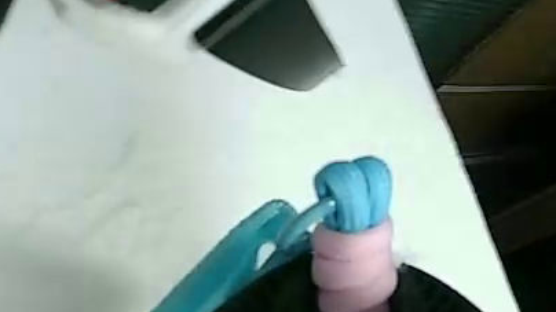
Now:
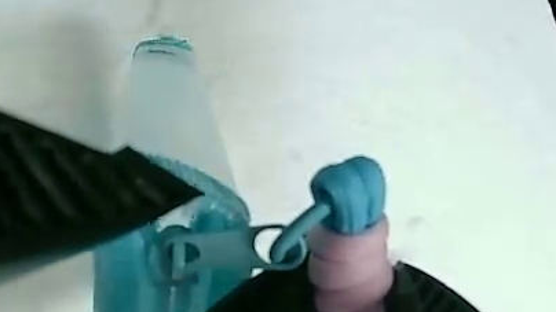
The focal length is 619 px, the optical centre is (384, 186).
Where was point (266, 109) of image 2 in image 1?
[220, 237]
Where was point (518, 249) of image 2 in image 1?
out of view
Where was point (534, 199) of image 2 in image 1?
out of view
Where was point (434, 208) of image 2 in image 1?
out of view
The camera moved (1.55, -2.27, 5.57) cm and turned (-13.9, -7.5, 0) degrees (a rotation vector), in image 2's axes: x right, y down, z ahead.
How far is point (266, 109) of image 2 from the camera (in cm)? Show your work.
Match in image 1: (220, 237)
Lens distortion: small
Without the rotation = (220, 237) rotated by (13.9, 7.5, 0) degrees = (304, 86)
Disparity in x = 304 - 266 = 38 px
Pixels from centre = 304 - 384 = -80 px
Depth = (focal length * move right - pixels from centre * move ahead) / disparity = (619 * 1.55 - (-80) * 5.57) / 38 = (959.45 - (-445.6)) / 38 = 1405.05 / 38 = 37.0 cm
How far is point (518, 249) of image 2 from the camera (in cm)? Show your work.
Match in image 1: out of view, so can't triangulate
Depth: about 43.0 cm
